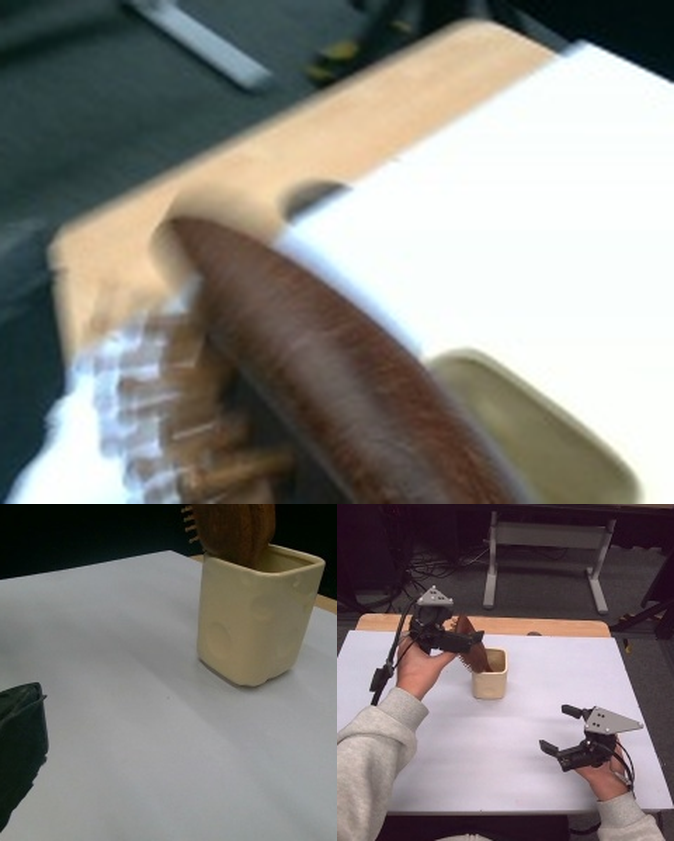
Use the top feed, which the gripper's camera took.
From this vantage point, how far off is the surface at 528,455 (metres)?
0.24m from the camera.
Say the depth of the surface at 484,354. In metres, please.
Its depth is about 0.24m.
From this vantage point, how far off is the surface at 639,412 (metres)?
The camera is 0.35m from the surface at 639,412.
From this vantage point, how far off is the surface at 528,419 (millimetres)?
Approximately 231mm.
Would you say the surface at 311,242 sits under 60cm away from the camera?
Yes.
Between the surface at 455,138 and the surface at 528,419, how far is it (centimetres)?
~29cm
